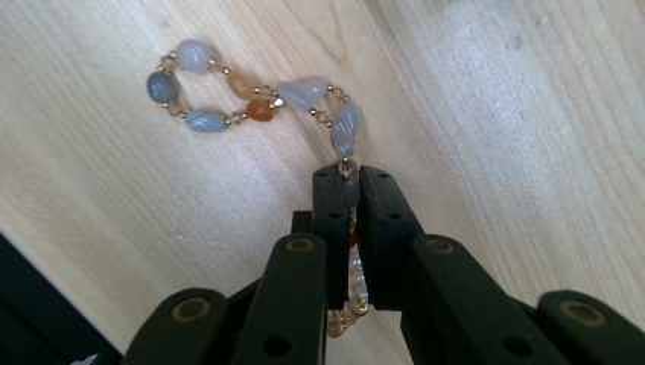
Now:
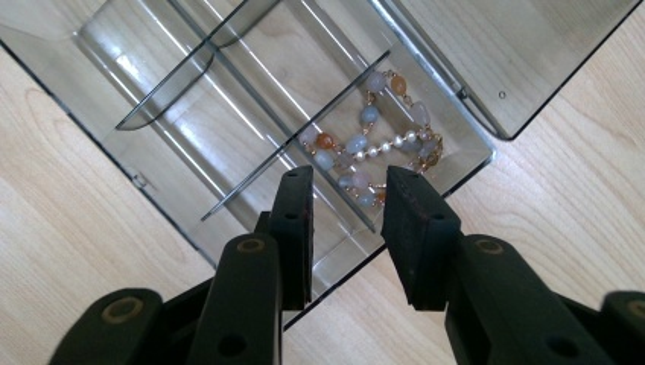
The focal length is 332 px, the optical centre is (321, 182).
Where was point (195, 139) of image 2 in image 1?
out of view
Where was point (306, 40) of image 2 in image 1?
out of view
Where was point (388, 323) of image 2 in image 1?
[594, 119]
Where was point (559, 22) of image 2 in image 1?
out of view
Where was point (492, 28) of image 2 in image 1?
out of view
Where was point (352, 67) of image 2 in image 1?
out of view
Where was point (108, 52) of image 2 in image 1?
out of view
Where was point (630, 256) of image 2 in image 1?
out of view
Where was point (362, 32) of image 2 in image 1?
out of view
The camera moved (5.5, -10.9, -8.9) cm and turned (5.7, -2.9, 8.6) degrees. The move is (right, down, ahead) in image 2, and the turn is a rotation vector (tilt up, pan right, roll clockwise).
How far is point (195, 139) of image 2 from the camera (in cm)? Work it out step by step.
Match in image 1: out of view, so can't triangulate
Depth ≈ 18.5 cm
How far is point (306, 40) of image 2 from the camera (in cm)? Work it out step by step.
Match in image 1: out of view, so can't triangulate
Depth ≈ 17.5 cm
